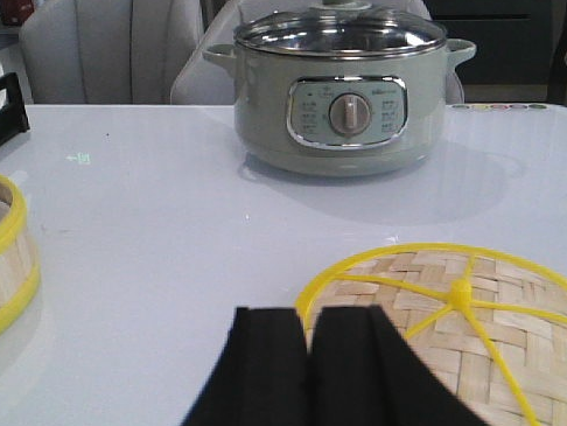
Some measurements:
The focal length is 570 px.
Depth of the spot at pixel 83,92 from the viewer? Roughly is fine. 61 in.
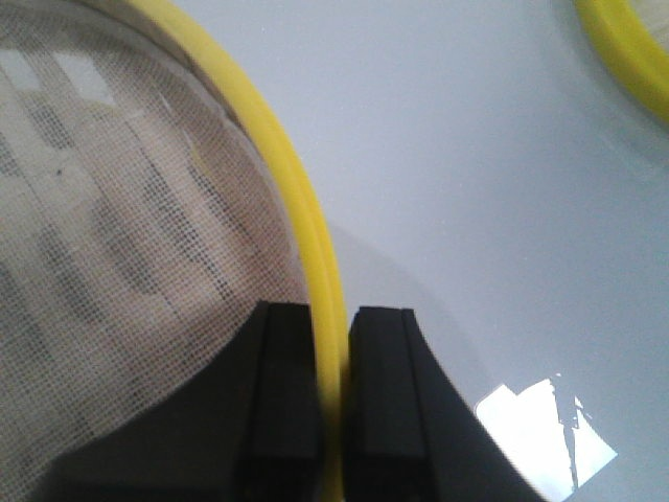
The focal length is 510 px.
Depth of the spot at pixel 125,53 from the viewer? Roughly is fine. 6 in.
